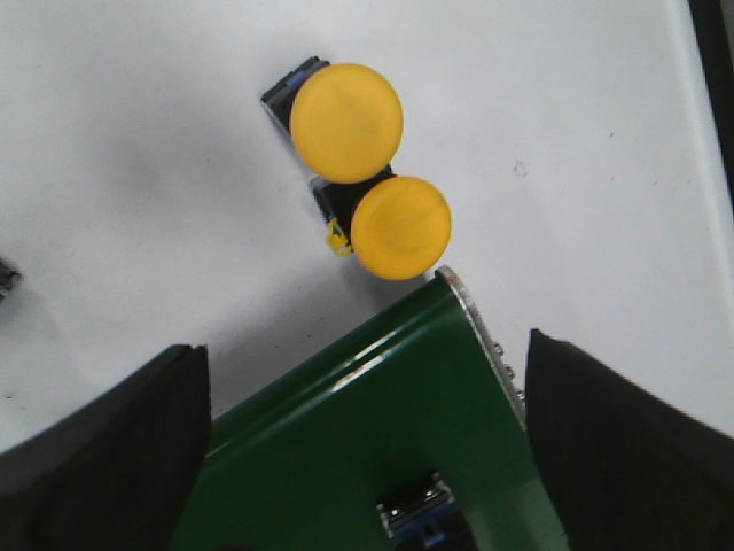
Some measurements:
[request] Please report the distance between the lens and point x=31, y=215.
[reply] 23 centimetres
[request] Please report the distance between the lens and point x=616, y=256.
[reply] 33 centimetres
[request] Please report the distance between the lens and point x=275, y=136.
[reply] 25 centimetres
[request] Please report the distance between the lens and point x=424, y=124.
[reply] 27 centimetres
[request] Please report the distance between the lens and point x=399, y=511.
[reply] 23 centimetres
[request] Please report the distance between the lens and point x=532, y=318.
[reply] 32 centimetres
